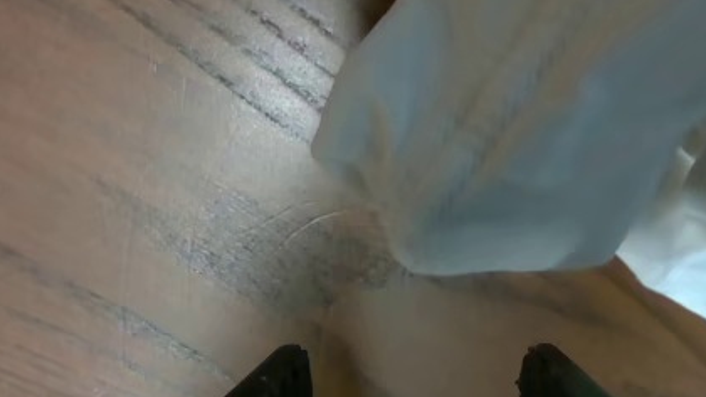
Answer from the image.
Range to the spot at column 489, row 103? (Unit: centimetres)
about 7 centimetres
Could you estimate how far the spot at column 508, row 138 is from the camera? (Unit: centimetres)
about 7 centimetres
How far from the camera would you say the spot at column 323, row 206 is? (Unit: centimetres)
about 13 centimetres
